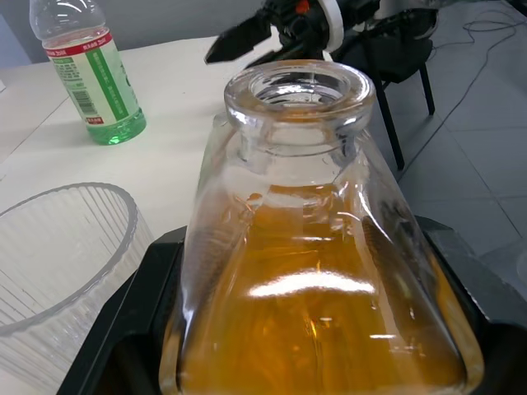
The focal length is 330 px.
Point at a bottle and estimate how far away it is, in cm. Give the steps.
Location: (72, 32)
Edge pixels: (60, 77), (119, 54)
Span in the image = √((119 - 60)² + (77 - 54)²) = 63 px
Real span ≈ 6.1 cm
Depth = focal length × real span / span in the image = 330 × 6.1 / 63 = 32.0 cm
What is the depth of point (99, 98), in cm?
32.4
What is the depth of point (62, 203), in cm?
14.4
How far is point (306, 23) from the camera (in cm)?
28.5
